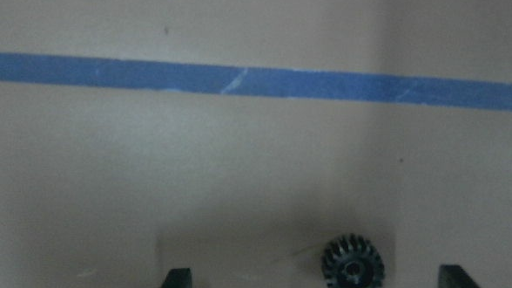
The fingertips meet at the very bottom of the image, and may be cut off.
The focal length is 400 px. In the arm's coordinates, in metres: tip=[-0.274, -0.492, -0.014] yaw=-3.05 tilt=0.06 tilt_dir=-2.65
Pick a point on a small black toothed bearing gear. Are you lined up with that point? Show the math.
Small black toothed bearing gear: at (353, 269)
Going straight down, the gripper lands at: (312, 275)
Offset right in the image ~ 0.013 m
Offset up in the image ~ 0.008 m
Image right, in the arm's axes = (cos(yaw), sin(yaw)) = (cos(-3.05), sin(-3.05)) = (-0.996, -0.091)
Image up, in the arm's axes = (-sin(yaw), cos(yaw)) = (0.091, -0.996)
Move = offset right * image right + offset up * image up = 0.013 * (-0.996, -0.091) + 0.008 * (0.091, -0.996) = (-0.012, -0.009) m
Goal = tip + move = (-0.274, -0.492) + (-0.012, -0.009) = (-0.286, -0.501) m
Distance to move = sqrt((-0.012)**2 + (-0.009)**2) = 0.015 m
Lined up (within 0.02 m)? 0.015 < 0.02, so yes
